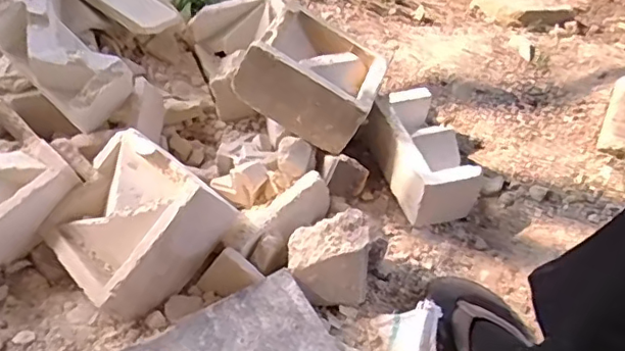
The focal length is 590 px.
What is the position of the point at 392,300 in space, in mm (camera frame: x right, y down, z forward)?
(112, 175, 810)

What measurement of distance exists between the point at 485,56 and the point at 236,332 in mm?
779

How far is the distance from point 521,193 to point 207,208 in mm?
491

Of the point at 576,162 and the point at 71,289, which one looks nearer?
the point at 71,289

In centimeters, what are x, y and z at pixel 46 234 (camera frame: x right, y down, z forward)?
(-37.4, 8.3, 82.4)

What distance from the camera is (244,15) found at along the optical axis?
1119 millimetres

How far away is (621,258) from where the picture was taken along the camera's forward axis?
0.484 meters

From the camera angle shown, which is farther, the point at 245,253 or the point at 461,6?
the point at 461,6

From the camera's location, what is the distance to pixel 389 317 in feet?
2.548

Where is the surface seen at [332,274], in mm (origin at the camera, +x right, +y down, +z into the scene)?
(26, 131, 762)

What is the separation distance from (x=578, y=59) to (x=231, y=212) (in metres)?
0.819

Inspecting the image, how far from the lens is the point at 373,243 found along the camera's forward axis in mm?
800

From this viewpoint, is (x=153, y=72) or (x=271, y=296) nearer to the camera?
(x=271, y=296)

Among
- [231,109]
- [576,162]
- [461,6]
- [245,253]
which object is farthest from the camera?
[461,6]

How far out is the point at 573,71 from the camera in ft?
3.797

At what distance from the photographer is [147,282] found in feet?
2.431

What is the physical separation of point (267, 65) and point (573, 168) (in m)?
0.520

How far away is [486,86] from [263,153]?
45.8cm

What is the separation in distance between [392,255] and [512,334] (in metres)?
0.216

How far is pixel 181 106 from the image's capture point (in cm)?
104.3

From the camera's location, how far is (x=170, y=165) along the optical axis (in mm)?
804

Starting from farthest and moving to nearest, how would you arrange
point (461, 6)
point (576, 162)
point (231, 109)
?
point (461, 6)
point (231, 109)
point (576, 162)

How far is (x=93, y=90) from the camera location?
85.8 centimetres
